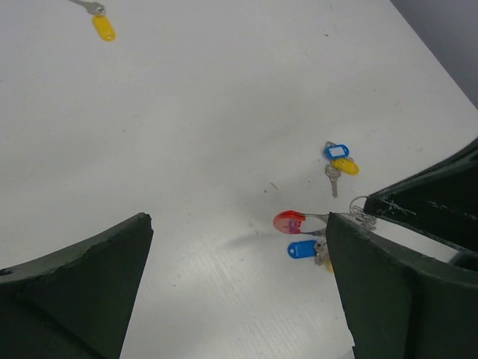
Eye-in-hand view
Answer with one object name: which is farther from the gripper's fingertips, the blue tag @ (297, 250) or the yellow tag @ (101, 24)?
The yellow tag.
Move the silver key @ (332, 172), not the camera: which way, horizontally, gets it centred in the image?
Left.
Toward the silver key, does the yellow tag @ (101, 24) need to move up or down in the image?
Down.
